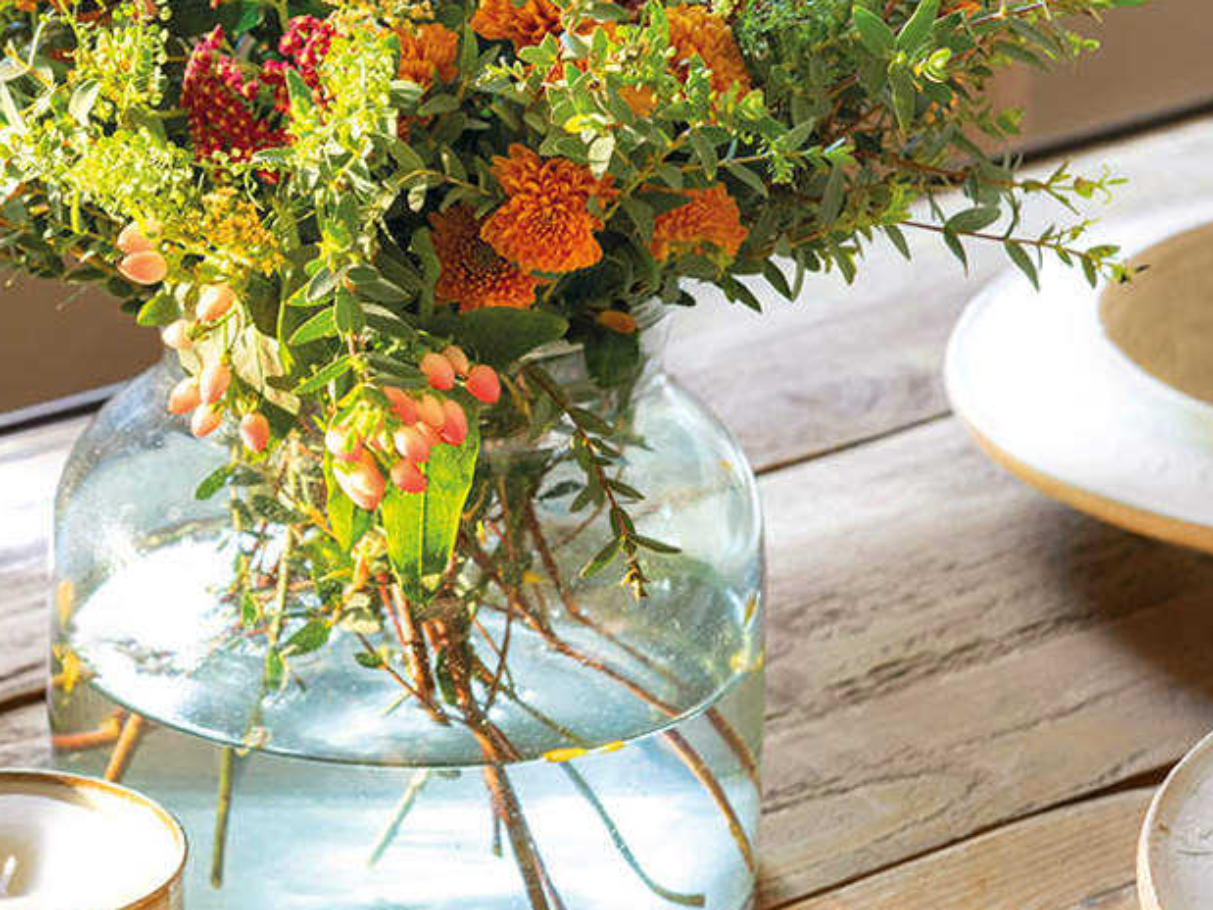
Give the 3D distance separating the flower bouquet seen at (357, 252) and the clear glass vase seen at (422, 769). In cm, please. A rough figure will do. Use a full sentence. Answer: Measured point to point, the flower bouquet seen at (357, 252) and the clear glass vase seen at (422, 769) are 17cm apart.
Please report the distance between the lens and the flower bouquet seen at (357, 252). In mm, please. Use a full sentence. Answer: In this image, the depth of the flower bouquet seen at (357, 252) is roughly 1152mm.
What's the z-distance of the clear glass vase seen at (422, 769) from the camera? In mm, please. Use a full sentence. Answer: Along the camera's viewing axis, the clear glass vase seen at (422, 769) is 1250mm out.
